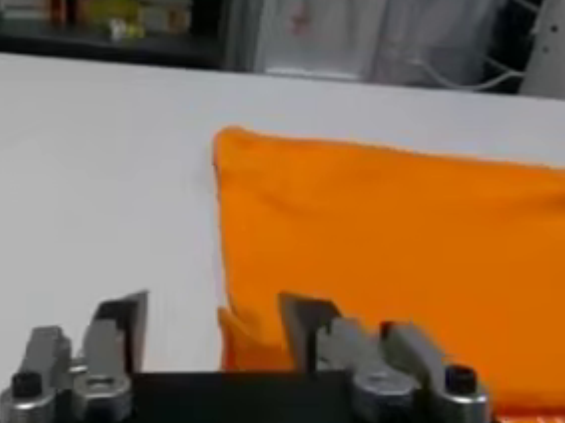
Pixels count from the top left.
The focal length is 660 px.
From the viewpoint of this photo, the point at (508, 70) is 6 ft away.
In camera coordinates, the point at (472, 142) has a depth of 2 ft.
Along the camera's viewing axis, the point at (270, 68) is 5 ft out.
The point at (476, 46) has a depth from the camera of 7 ft.
